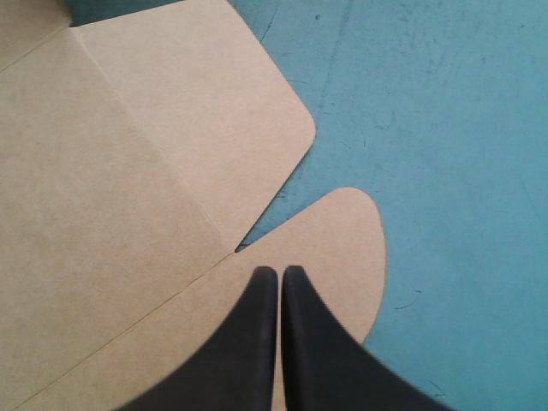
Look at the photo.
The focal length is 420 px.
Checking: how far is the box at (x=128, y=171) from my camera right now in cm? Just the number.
29
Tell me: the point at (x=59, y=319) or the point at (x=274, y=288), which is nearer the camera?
point at (x=274, y=288)
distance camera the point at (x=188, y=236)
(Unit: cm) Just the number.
28
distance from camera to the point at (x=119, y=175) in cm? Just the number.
28
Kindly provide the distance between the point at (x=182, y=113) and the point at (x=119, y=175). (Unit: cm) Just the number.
6
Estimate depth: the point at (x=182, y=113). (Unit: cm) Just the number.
30
